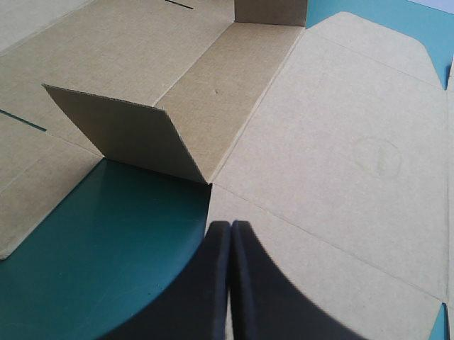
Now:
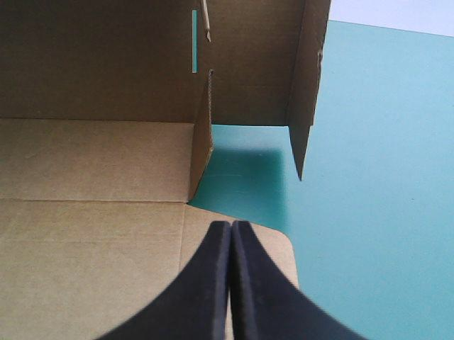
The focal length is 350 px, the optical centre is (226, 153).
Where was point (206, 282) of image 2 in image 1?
on the gripper
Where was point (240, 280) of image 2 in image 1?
on the gripper
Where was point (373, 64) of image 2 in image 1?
out of view
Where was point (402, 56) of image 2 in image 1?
out of view
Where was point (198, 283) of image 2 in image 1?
on the gripper
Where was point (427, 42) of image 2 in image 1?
out of view
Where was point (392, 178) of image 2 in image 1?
out of view
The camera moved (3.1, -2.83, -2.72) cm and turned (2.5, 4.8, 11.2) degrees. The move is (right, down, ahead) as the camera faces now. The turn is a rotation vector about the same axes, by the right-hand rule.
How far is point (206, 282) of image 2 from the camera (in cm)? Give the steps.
Match in image 1: it moves with the camera, so can't triangulate
Estimated depth ≈ 8.0 cm
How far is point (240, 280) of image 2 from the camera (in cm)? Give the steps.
Match in image 1: it moves with the camera, so can't triangulate
Estimated depth ≈ 8.4 cm
